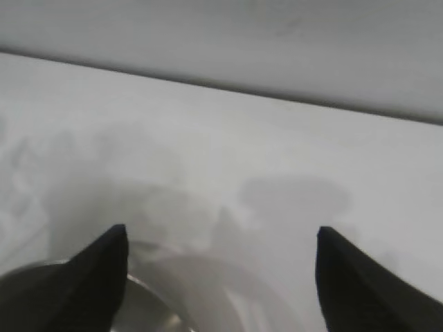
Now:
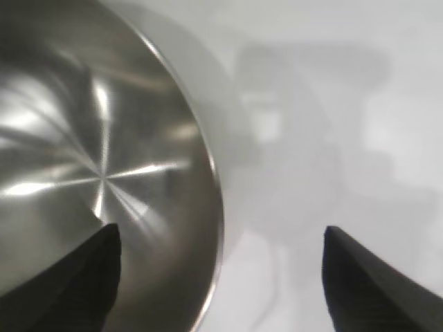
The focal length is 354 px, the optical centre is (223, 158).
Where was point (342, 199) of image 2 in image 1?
out of view
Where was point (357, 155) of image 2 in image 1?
out of view
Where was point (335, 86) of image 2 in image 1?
[259, 300]
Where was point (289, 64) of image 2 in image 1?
[224, 281]
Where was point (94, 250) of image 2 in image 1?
on the gripper
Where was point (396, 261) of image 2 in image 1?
out of view
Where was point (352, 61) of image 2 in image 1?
[269, 281]
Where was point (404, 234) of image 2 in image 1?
out of view
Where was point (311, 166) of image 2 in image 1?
out of view
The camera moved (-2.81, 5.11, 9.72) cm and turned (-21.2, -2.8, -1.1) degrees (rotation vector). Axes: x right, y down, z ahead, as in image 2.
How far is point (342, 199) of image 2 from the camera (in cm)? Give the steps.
In image 1: out of view, so can't triangulate
Depth ≈ 24.4 cm
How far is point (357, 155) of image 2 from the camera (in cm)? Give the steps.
In image 1: out of view, so can't triangulate
Depth ≈ 23.7 cm
